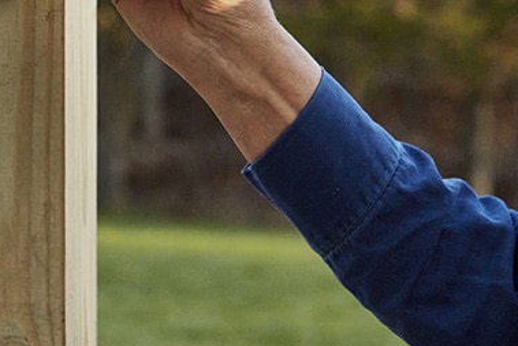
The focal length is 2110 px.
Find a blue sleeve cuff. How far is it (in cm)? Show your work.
Position in the image: (325, 167)
Edges: (304, 235), (350, 96)
Span in pixels = √((350 − 304)² + (235 − 96)²) = 146 px
Actual span ≈ 8.8 cm
Distance from the camera = focal length × actual span / span in pixels = 2110 × 8.8 / 146 = 127.2 cm
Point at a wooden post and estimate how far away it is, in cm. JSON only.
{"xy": [43, 21], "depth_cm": 125.2}
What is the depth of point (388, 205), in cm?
126.9
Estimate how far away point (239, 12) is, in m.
1.24
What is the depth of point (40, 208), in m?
1.24
